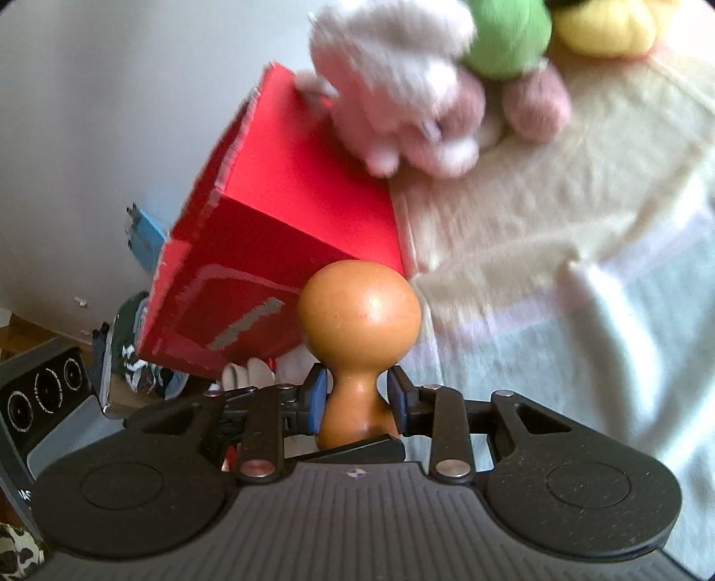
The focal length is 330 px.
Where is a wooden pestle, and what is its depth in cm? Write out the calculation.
Location: (358, 311)
Opposite edges: (316, 357), (413, 342)
Span in the image = √((413 − 316)² + (357 − 342)²) = 98 px
Physical span ≈ 3.8 cm
Depth = focal length × physical span ÷ span in the image = 330 × 3.8 ÷ 98 = 12.8 cm
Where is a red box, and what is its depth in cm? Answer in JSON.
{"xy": [279, 204], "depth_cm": 16.6}
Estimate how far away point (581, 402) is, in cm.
11.0
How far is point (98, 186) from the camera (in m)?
0.76
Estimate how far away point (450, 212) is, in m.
0.20
